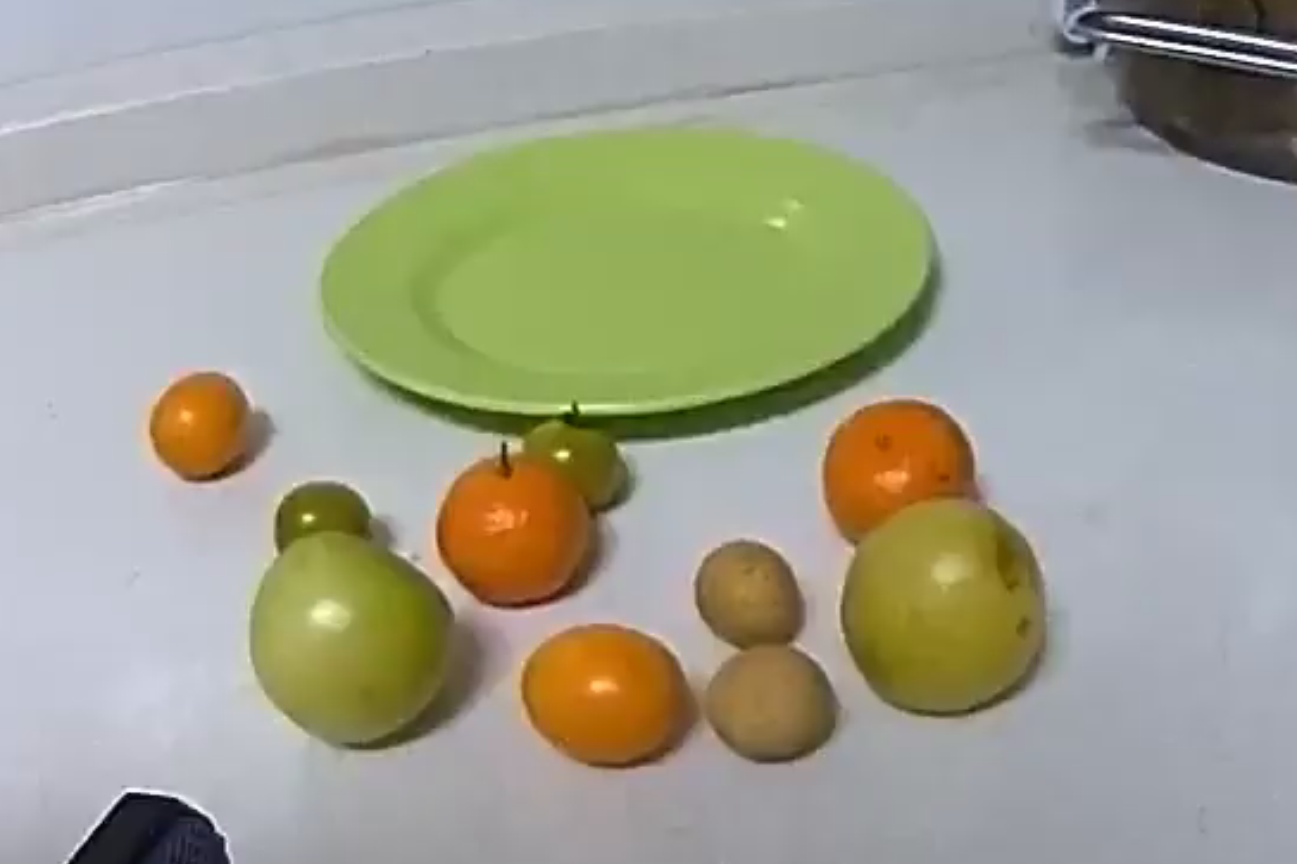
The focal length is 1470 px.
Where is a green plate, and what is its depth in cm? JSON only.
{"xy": [650, 270], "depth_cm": 54.2}
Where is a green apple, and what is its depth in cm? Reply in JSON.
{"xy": [346, 624], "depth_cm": 31.8}
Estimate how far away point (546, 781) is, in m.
0.328
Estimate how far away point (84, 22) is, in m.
0.596
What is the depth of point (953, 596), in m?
0.328
